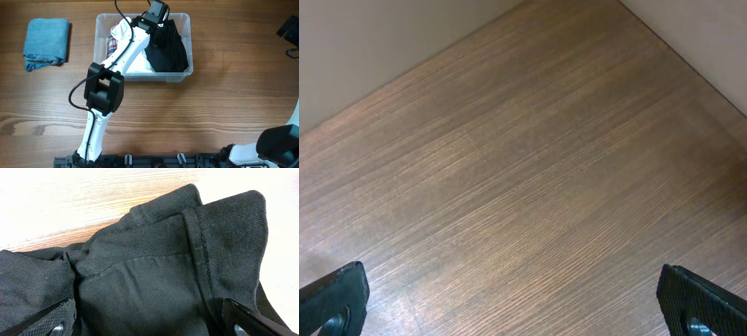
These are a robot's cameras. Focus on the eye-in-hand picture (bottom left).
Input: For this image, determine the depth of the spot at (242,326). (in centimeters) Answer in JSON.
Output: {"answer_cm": 7.6}
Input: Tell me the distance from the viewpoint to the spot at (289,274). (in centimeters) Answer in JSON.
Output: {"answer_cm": 22.2}
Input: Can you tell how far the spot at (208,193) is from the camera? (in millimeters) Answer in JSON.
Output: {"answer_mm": 197}
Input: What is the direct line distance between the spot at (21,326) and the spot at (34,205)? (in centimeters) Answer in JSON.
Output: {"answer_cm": 12.8}
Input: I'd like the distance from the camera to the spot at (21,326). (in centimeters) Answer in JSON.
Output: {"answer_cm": 6.1}
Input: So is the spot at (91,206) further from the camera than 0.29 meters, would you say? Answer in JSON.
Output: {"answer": false}
